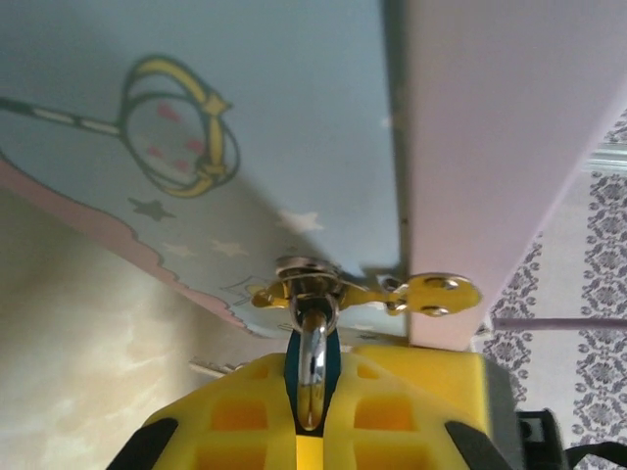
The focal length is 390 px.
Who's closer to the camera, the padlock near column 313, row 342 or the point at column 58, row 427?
The padlock near column 313, row 342 sits closer.

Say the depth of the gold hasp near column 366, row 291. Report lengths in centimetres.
I'd estimate 7.9 centimetres.

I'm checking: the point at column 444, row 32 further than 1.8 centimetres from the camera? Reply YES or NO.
YES

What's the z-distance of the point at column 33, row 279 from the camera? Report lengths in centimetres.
It's about 8.4 centimetres away.

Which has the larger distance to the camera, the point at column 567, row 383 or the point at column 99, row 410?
The point at column 567, row 383 is more distant.

